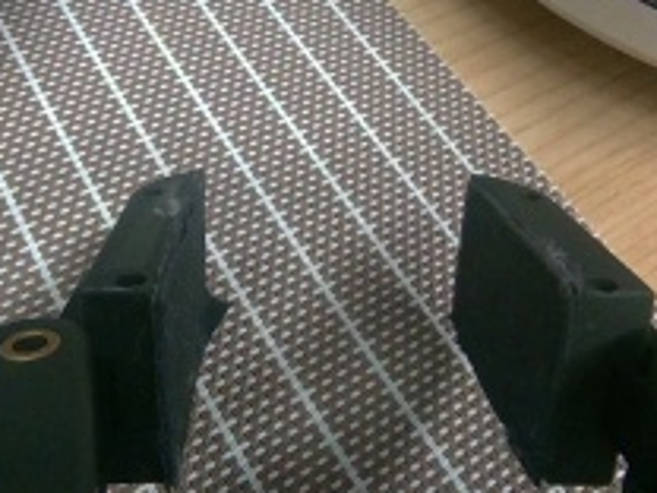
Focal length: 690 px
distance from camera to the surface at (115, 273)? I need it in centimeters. around 7.0 cm
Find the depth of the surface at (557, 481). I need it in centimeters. around 7.7 cm
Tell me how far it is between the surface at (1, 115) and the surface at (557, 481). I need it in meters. around 0.104 m
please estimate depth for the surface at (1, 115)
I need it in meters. around 0.117 m
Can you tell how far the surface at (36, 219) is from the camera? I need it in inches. around 4.3 in
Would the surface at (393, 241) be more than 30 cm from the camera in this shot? no
